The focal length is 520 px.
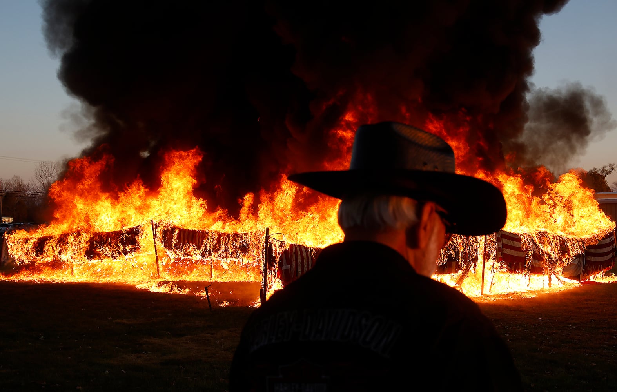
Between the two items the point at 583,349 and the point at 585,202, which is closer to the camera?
the point at 583,349

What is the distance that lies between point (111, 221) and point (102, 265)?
2932 millimetres

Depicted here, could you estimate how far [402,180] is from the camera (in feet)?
5.24

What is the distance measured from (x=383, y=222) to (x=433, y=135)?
43 cm

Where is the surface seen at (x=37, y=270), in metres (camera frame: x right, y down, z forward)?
(-10.69, 2.95, 20.41)

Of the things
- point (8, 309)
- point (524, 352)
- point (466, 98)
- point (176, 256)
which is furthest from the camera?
point (466, 98)

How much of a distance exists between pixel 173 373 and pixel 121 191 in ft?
66.0

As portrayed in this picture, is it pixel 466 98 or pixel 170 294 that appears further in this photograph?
pixel 466 98

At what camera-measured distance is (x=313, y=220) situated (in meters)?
16.8

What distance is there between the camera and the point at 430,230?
1653mm

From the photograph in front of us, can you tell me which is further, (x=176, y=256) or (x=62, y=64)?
(x=62, y=64)

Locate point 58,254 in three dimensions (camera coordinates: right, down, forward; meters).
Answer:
(-9.06, 2.13, 18.78)

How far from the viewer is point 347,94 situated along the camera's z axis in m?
19.5

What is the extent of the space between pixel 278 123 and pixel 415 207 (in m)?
21.9

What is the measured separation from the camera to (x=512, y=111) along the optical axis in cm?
2202

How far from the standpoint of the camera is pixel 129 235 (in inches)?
693

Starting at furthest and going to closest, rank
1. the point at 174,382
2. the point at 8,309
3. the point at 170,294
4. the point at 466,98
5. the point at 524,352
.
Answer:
the point at 466,98
the point at 170,294
the point at 8,309
the point at 524,352
the point at 174,382

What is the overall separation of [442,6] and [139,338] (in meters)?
16.3

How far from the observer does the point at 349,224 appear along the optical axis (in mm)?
1572

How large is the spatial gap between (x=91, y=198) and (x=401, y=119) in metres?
14.7

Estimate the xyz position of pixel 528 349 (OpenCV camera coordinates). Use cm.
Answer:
(333, 232, 781)

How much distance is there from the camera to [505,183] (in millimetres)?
19062

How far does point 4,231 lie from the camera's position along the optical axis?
25.3 m
